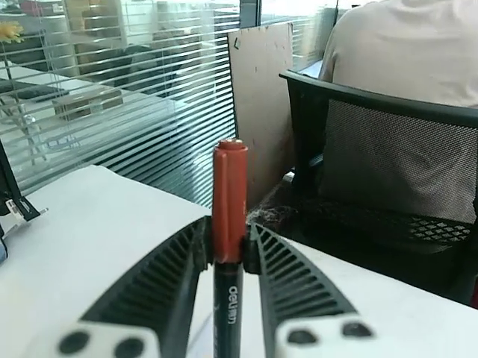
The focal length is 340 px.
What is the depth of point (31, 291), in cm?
47.3
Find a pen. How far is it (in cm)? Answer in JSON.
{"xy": [229, 158], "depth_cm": 12.1}
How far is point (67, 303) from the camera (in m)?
0.46
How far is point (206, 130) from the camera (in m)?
1.20
